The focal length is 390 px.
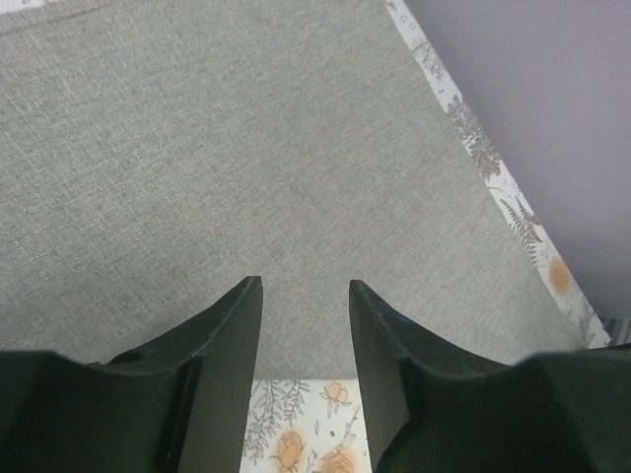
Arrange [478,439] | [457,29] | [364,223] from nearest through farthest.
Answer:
[478,439] < [364,223] < [457,29]

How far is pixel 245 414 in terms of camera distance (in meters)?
0.116

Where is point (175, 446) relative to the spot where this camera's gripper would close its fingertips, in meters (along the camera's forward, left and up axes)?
(-0.086, 0.021, -0.016)

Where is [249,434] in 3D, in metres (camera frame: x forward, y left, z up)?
(0.217, 0.033, -0.110)

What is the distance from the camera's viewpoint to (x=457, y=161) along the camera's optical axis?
1.153 ft

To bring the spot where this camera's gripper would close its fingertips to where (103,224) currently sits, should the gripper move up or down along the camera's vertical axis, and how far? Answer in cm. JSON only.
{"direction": "up", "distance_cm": 2.6}

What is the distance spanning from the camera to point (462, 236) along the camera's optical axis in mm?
340

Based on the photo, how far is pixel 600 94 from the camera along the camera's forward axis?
338 millimetres

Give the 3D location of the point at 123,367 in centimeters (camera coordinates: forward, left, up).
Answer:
(6.3, 3.0, -2.1)

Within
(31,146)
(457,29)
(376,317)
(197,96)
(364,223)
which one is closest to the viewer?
(376,317)

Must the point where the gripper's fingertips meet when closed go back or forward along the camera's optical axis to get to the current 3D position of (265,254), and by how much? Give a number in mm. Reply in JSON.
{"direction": "forward", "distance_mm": 88}

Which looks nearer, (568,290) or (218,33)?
(218,33)

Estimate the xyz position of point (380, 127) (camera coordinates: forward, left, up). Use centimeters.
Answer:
(30.4, -5.7, 8.9)

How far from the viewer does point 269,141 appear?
25.1cm

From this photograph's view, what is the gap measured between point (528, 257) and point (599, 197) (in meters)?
0.100

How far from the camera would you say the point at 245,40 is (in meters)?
0.252

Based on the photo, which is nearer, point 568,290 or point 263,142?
point 263,142

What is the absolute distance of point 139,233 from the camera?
20.2 centimetres

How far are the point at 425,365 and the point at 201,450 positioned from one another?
45 mm

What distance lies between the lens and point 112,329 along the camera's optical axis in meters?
0.188

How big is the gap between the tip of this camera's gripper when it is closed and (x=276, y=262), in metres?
0.093

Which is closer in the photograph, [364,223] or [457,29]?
[364,223]

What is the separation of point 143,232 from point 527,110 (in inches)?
14.83

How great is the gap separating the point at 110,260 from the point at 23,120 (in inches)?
3.05

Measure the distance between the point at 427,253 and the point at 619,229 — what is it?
254 millimetres

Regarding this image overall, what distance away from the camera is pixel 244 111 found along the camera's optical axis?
0.244 meters

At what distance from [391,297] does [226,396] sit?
0.693ft
